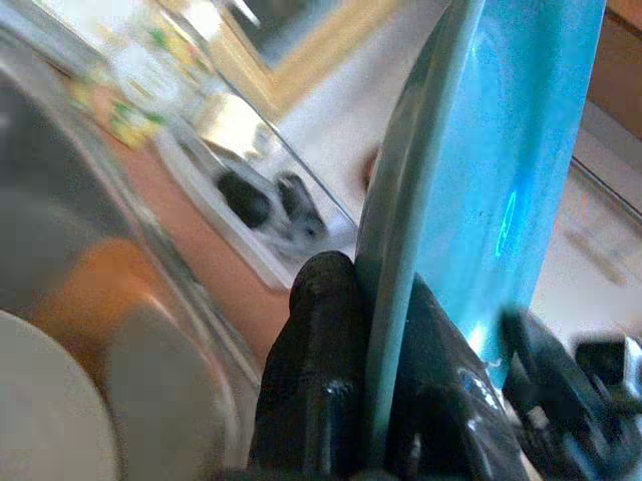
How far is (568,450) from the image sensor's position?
0.23 m

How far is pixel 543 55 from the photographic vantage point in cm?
16.0

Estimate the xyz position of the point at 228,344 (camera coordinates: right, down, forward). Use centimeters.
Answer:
(-6.4, 6.6, 26.6)

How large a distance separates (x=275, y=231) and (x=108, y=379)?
31.2 centimetres

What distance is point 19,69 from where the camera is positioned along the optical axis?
31.1cm

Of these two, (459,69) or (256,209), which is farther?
(256,209)

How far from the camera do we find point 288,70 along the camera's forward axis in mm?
761

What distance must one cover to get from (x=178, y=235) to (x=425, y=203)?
318 mm

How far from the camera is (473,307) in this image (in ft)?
0.69

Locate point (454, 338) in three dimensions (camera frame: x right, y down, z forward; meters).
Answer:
(0.020, 0.015, 0.063)

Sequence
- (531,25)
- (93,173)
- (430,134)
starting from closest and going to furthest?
(430,134)
(531,25)
(93,173)

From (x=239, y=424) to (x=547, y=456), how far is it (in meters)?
0.19

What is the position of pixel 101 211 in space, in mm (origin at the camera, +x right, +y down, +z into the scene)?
(-166, -24, 298)

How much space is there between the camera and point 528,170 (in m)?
0.20

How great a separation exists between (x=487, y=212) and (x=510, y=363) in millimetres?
113

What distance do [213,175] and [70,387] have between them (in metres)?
0.28

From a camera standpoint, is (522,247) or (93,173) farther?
(93,173)

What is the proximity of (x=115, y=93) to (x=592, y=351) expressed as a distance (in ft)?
1.47

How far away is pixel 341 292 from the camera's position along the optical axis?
73mm

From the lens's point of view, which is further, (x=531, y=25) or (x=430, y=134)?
(x=531, y=25)

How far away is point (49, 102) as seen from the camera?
314 mm

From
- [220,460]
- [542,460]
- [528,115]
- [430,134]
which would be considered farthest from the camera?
[542,460]

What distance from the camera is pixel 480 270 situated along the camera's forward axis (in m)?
0.20
